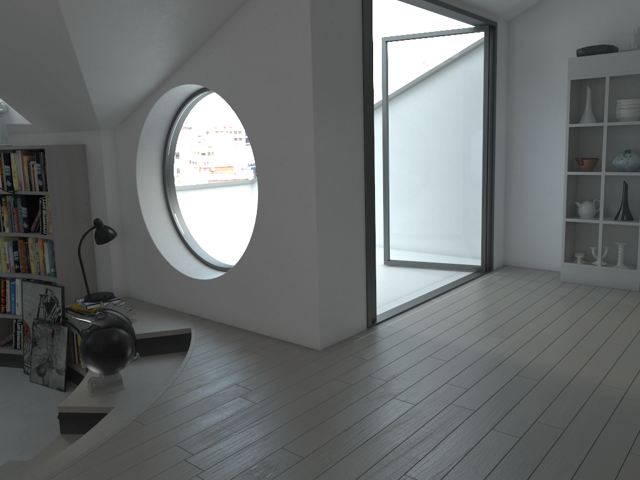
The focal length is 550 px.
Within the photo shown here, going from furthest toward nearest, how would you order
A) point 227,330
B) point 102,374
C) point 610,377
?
1. point 227,330
2. point 102,374
3. point 610,377

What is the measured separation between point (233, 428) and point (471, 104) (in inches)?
1011

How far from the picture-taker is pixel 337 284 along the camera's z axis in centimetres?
363

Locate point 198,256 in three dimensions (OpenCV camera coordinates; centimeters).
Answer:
(-102, 28, 466)

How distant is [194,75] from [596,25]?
3611mm

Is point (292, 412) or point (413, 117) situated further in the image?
point (413, 117)

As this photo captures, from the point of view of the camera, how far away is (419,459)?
229 cm

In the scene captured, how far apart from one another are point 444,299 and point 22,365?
154 inches

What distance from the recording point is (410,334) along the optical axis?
149 inches

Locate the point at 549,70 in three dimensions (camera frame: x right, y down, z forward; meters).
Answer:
(2.19, -1.46, 5.29)

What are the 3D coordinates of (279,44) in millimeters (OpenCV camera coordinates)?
(-254, -1112, 3435)

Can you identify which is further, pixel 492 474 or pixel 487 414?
pixel 487 414

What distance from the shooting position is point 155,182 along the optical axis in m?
4.79

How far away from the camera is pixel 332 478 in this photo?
7.14 feet

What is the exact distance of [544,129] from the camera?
5394mm

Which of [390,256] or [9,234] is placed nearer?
[9,234]

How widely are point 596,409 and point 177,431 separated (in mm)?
1997

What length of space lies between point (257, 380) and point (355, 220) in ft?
4.10

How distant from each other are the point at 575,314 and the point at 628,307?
475mm

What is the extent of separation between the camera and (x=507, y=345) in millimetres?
3530

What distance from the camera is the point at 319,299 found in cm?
350

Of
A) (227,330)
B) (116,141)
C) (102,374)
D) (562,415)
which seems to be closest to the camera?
(562,415)

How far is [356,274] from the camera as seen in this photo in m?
3.79
